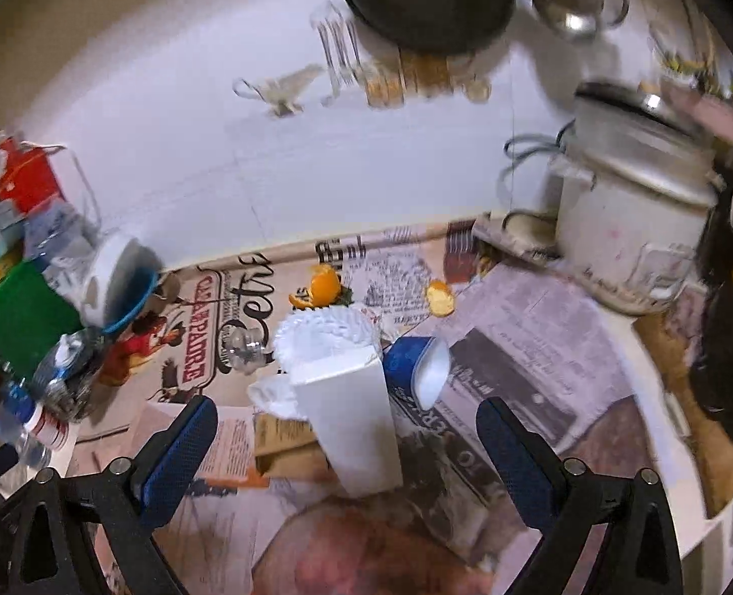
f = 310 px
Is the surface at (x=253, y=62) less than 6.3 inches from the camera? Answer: no
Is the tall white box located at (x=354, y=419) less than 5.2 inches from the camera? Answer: no
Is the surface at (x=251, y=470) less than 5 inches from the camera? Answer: no
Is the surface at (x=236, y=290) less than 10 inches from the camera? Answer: no
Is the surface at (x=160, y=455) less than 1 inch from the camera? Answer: no
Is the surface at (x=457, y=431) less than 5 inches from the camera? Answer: no
